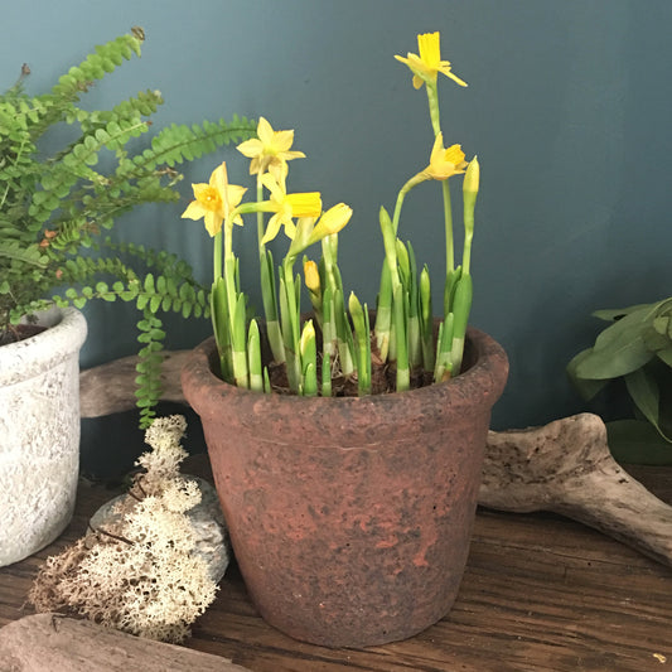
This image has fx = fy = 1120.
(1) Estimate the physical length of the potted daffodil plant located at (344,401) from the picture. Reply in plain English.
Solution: Approximately 0.346 meters.
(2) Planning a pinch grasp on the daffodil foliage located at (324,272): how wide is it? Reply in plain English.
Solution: Approximately 0.186 meters.
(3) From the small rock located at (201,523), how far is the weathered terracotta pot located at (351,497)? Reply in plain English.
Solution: It comes to 0.142 meters.
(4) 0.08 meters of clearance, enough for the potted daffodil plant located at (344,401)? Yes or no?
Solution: No.
